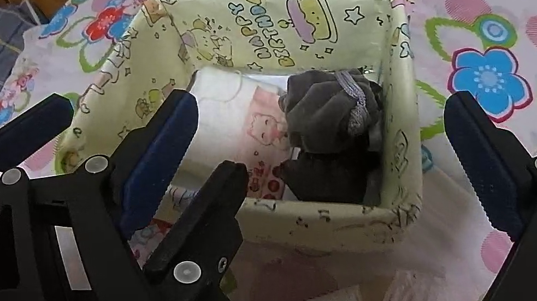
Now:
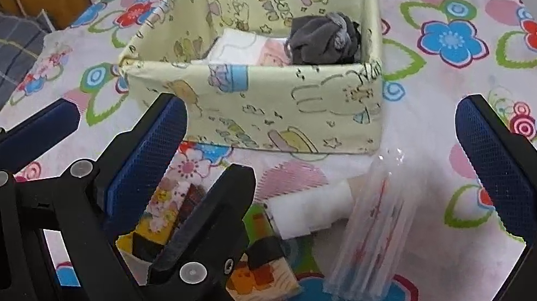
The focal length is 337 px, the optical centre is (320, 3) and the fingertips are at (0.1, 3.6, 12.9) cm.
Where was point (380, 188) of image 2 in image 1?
out of view
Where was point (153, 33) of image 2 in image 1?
[104, 101]
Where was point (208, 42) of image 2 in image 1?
[184, 80]
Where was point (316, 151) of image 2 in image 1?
[319, 249]
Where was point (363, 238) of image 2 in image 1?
out of view
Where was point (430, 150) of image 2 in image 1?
[462, 245]
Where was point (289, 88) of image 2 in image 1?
[287, 229]
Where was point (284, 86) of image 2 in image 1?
[281, 227]
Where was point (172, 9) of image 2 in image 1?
[128, 58]
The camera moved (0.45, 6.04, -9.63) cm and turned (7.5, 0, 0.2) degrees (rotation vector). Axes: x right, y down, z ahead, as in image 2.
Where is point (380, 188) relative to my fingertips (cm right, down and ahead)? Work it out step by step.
Same point in image 1: out of view, so can't triangulate
Estimated depth ≈ 18.7 cm
Right of the camera ≈ 3.8 cm
Down from the camera ≈ 11.7 cm
From the fingertips = (right, down, depth) - fingertips = (3.8, 11.7, 18.7) - (0.1, 3.6, 12.9) = (3.7, 8.1, 5.8) cm
Is that point where the fingertips would close? no
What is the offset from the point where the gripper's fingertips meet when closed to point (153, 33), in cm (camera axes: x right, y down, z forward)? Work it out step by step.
Same point in image 1: (104, 101)
Lens distortion: too large to triangulate
Estimated depth ≈ 26.5 cm
Right of the camera ≈ -14.4 cm
Down from the camera ≈ 2.6 cm
From the fingertips = (right, down, depth) - fingertips = (-14.4, 2.6, 26.5) - (0.1, 3.6, 12.9) = (-14.5, -1.0, 13.6) cm
Is that point where the fingertips would close? no
